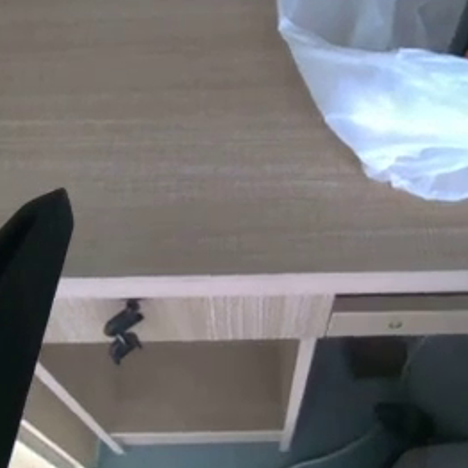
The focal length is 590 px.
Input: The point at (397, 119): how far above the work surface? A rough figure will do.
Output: 6 centimetres
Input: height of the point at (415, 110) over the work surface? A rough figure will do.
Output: 6 centimetres
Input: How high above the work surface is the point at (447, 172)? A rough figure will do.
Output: 3 centimetres
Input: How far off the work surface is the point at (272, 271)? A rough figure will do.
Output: 0 centimetres
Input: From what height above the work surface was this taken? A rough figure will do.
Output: 33 centimetres
